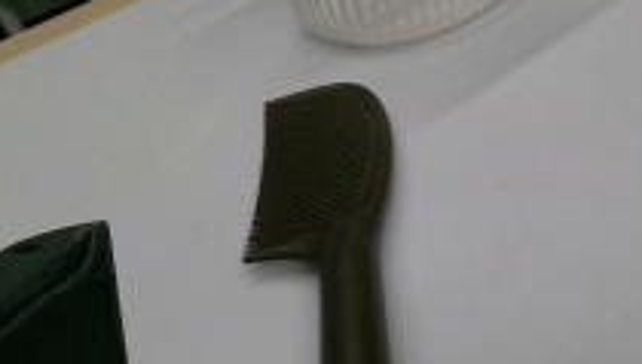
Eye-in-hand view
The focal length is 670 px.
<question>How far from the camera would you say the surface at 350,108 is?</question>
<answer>27.0 cm.</answer>
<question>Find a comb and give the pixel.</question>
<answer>356,322</answer>
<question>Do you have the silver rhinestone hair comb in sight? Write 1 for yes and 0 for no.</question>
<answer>0</answer>
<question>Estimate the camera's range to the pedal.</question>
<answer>I can't see the pedal here.</answer>
